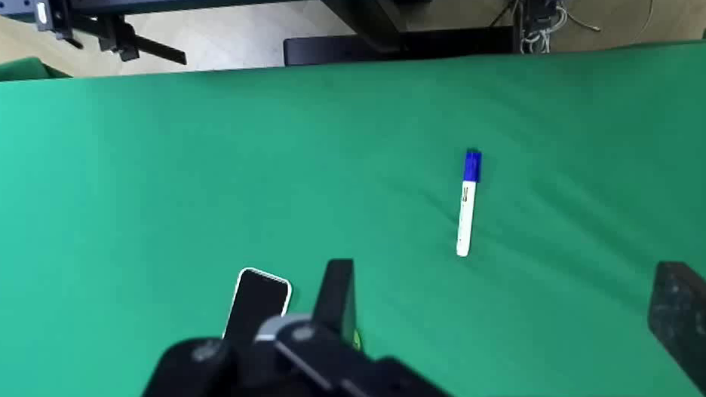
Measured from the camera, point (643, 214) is 651 mm away.
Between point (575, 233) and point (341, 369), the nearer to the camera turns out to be point (341, 369).
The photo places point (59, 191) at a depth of 811 mm.
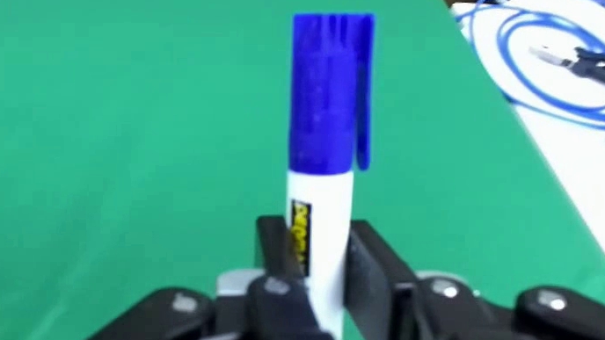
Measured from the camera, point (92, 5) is 661 mm away.
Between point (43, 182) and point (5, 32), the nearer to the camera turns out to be point (43, 182).
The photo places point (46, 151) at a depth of 524 mm.
